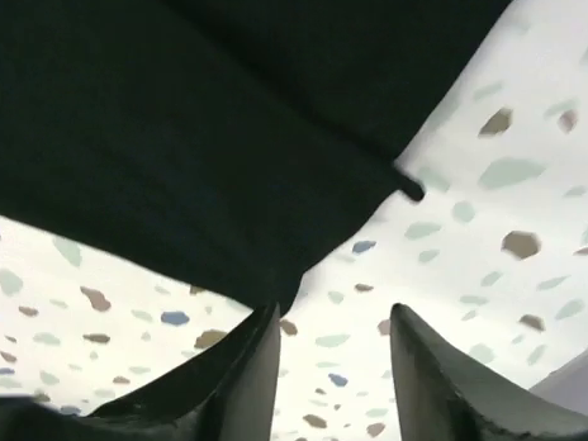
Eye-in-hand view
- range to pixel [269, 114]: 7.3in
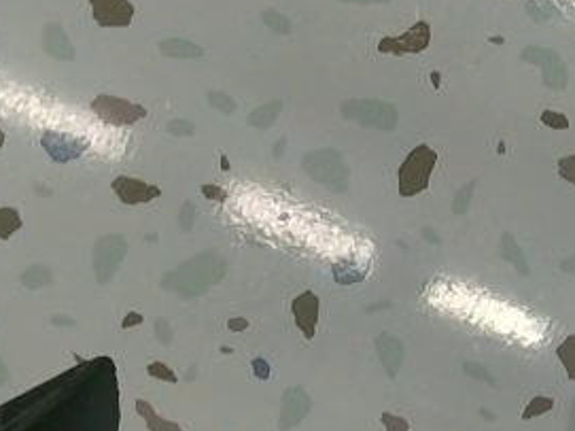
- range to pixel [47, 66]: 12.9in
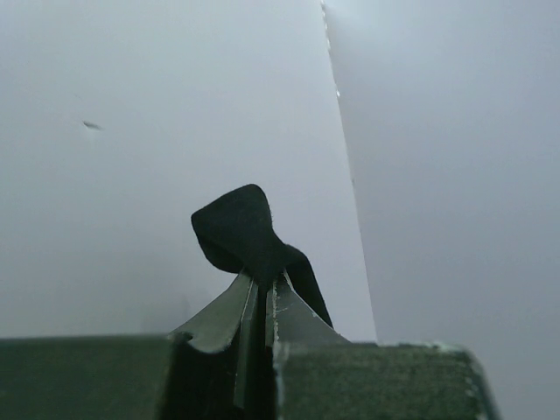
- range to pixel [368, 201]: 19.7in
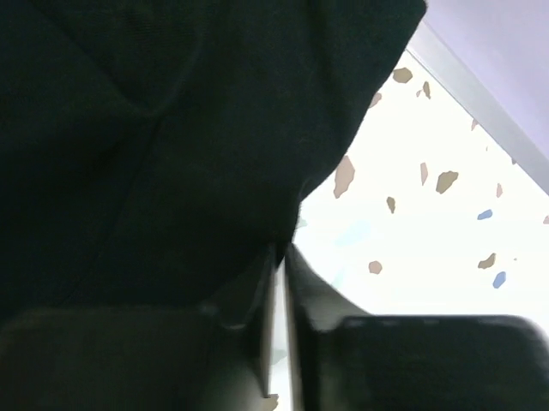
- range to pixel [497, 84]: 7.7in
